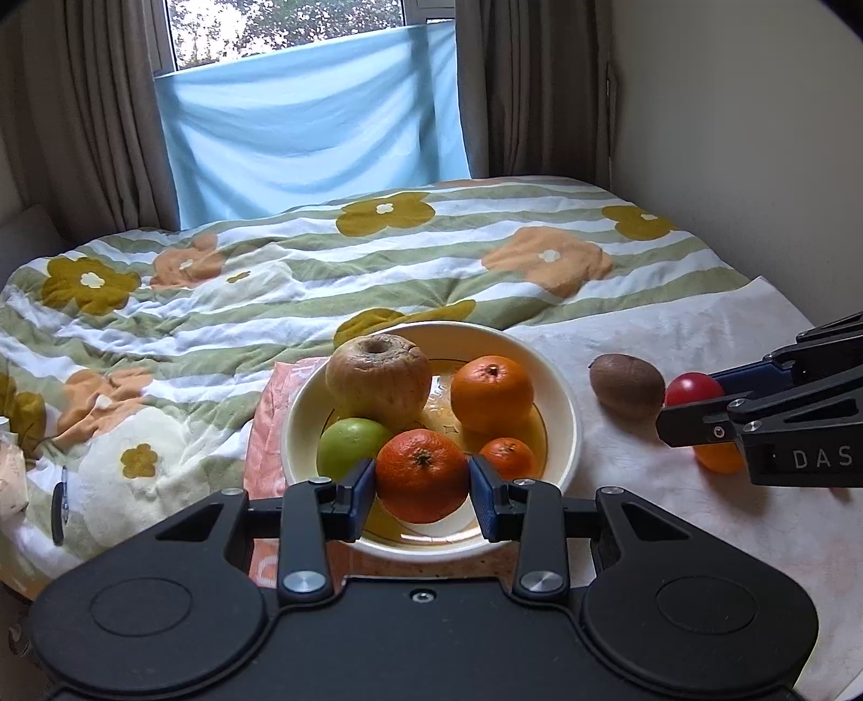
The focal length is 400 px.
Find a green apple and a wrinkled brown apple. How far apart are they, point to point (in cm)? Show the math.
Green apple: at (349, 441), depth ≈ 22.8 cm
Wrinkled brown apple: at (378, 378), depth ≈ 24.9 cm
Offset in the image plane ≈ 4.0 cm
Depth offset = 24.9 − 22.8 = 2.1 cm
Straight-line distance = √(offset in the image plane² + depth offset²) = √(4.0² + 2.1²) = 4.5 cm
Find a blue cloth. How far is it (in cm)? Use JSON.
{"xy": [265, 135], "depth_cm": 118.2}
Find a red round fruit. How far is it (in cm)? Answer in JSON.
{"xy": [687, 387], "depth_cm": 15.2}
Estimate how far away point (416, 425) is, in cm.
28.9
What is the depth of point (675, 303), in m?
0.403
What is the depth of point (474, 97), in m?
1.142
